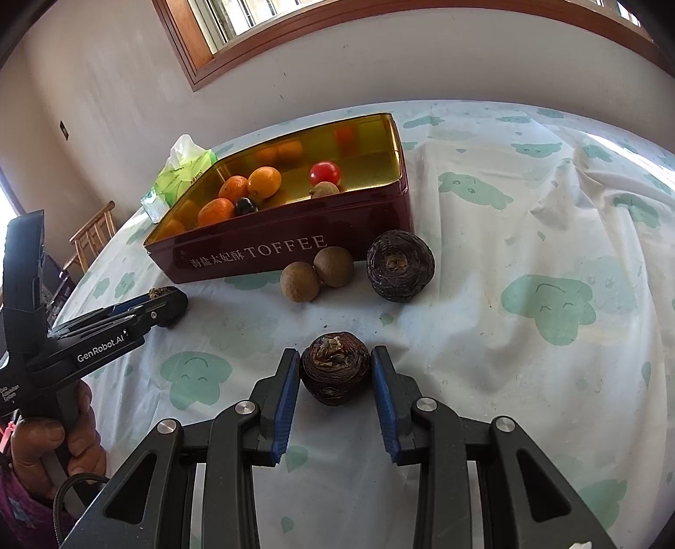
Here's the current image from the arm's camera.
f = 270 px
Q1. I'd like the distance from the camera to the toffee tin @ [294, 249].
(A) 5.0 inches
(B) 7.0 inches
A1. B

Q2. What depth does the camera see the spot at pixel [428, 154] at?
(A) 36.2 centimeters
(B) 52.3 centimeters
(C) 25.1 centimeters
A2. C

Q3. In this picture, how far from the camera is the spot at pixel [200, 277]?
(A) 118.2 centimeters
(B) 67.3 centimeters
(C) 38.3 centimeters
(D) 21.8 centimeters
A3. D

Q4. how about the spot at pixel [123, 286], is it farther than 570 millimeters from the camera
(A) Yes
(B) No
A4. B

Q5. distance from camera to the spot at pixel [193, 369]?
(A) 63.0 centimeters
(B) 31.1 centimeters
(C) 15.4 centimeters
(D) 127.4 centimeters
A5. C

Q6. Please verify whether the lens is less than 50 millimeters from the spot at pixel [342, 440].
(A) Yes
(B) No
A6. B

